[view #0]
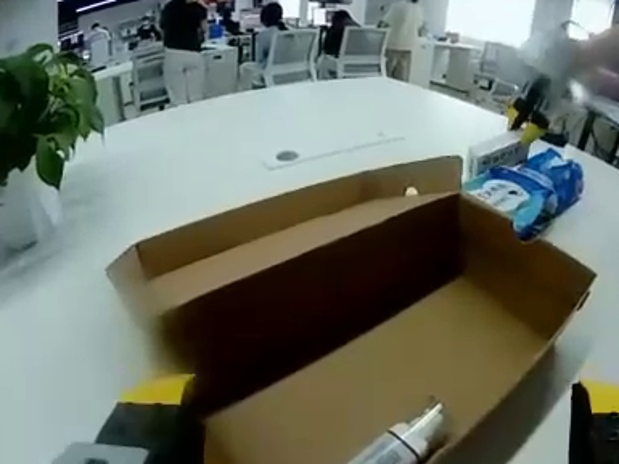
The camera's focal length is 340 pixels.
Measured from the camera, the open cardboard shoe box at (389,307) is 29.9 cm away.
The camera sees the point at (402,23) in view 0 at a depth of 293.4 cm.
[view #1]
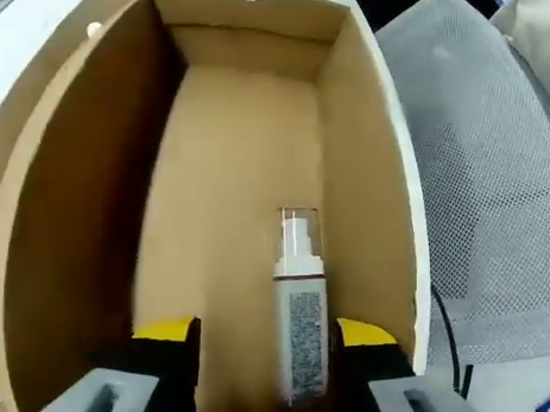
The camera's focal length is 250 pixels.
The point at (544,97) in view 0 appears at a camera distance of 38.7 cm.
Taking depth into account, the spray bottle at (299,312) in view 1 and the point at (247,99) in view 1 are 16.8 cm apart.
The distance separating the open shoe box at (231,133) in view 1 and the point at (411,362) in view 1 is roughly 18.0 cm.
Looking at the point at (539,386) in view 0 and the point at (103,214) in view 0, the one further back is the point at (103,214) in view 0.
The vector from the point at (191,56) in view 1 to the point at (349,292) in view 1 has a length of 22.2 cm.
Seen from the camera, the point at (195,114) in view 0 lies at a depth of 85.8 cm.
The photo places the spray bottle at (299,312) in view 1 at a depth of 12.4 cm.
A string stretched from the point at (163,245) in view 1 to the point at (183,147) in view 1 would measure 7.2 cm.
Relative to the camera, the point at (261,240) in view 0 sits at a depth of 36.3 cm.
